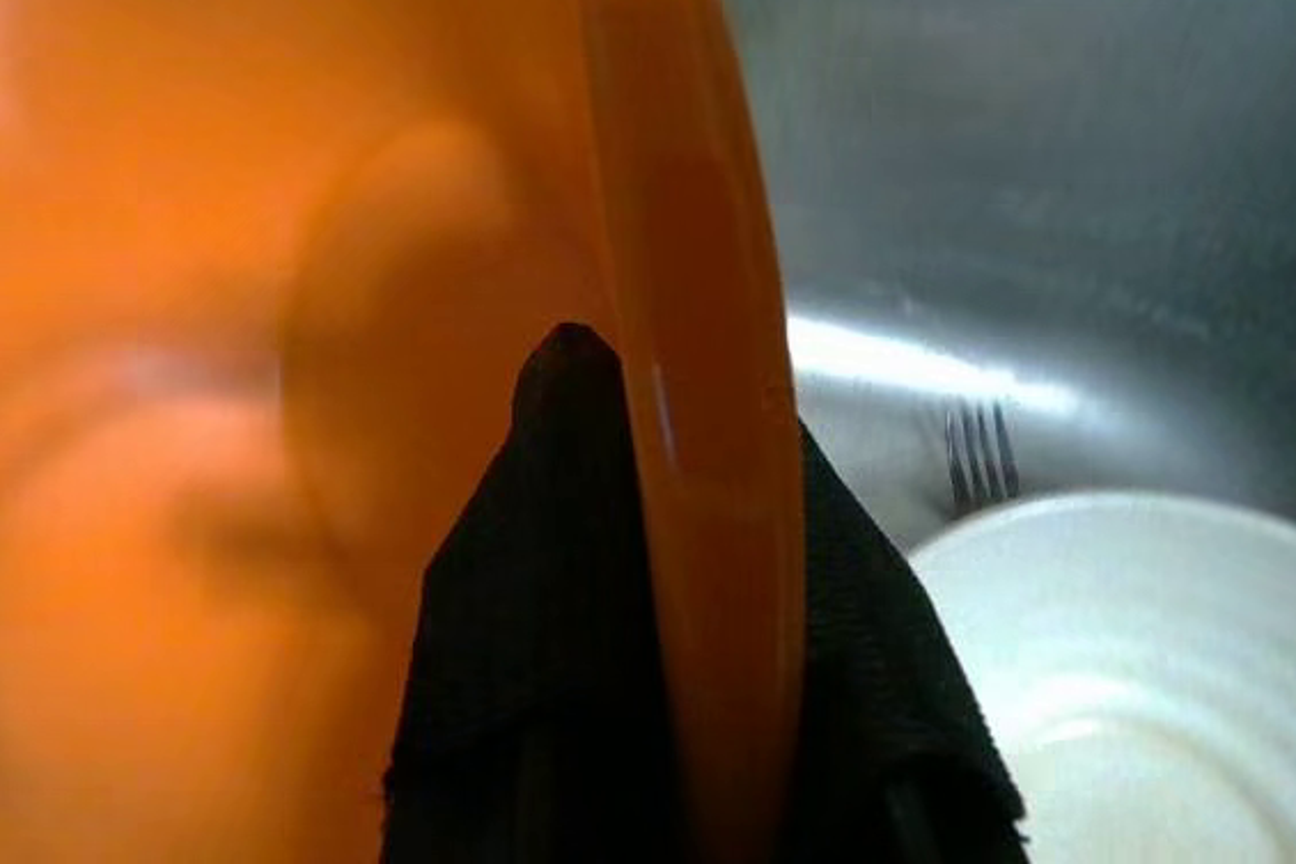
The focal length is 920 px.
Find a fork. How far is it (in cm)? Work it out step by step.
Position in the image: (978, 445)
Opposite edges: (948, 461), (1011, 452)
Size in the image = √((1011 - 948)² + (461 - 452)²) = 64 px
Actual size ≈ 2.0 cm
Distance from the camera = focal length × actual size / size in the image = 920 × 2.0 / 64 = 28.8 cm
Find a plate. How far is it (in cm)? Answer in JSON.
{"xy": [1131, 633], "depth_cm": 21.9}
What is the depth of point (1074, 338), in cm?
29.3
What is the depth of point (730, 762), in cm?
5.7
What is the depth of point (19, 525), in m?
0.17
